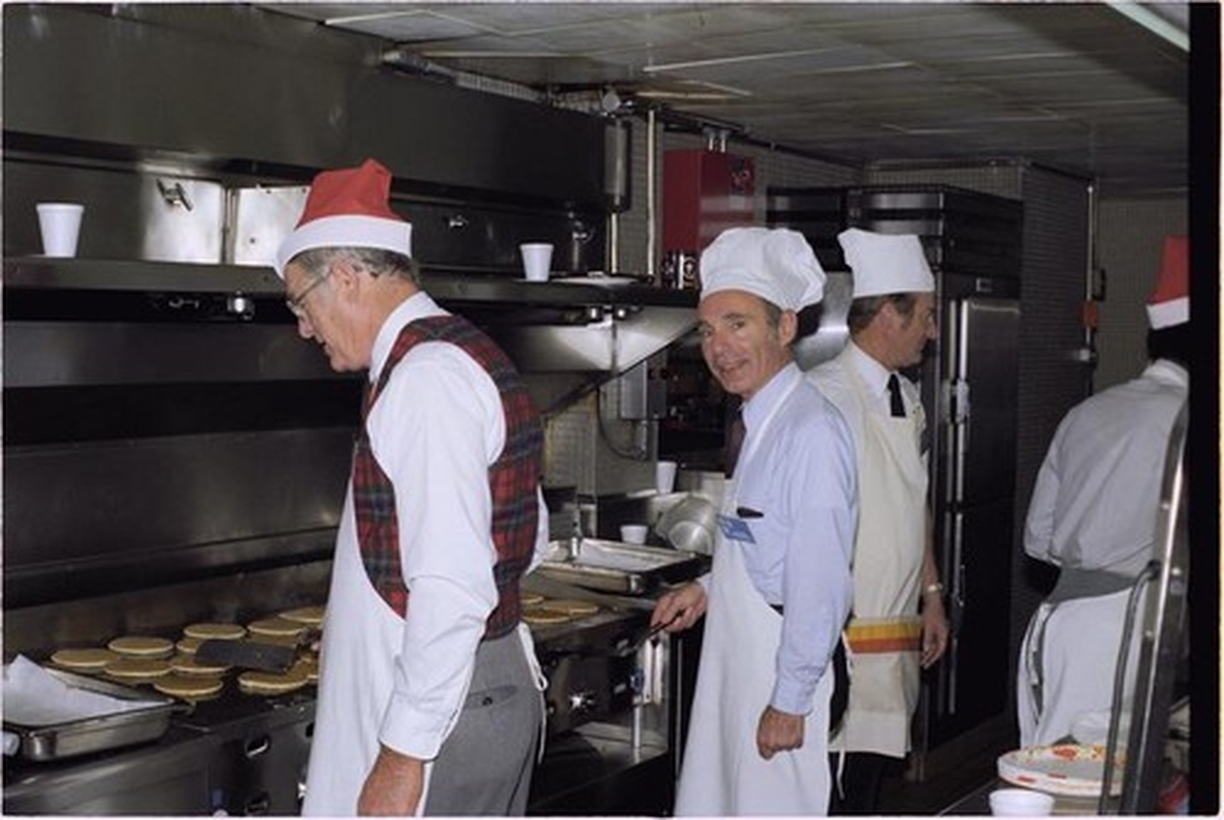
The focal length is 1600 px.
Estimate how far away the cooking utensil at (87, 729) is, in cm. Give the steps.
Edges: (6, 711), (146, 743)
Real size ≈ 24.7 cm
Size in pixels = √((146 - 6)² + (743 - 711)²) = 144 px
Depth = focal length · real size / size in pixels = 1600 · 24.7 / 144 = 274.4 cm
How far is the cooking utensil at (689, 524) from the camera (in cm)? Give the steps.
Edges: (654, 525), (715, 525)
Real size ≈ 19.7 cm
Size in pixels = 715 - 654 = 61 px
Depth = focal length · real size / size in pixels = 1600 · 19.7 / 61 = 516.7 cm
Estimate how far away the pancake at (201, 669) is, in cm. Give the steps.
Edges: (170, 664), (228, 669)
Real size ≈ 12.0 cm
Size in pixels = √((228 - 170)² + (669 - 664)²) = 58 px
Depth = focal length · real size / size in pixels = 1600 · 12.0 / 58 = 331.0 cm
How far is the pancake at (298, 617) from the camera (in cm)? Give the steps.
Edges: (277, 616), (324, 616)
Real size ≈ 11.5 cm
Size in pixels = 324 - 277 = 47 px
Depth = focal length · real size / size in pixels = 1600 · 11.5 / 47 = 391.5 cm
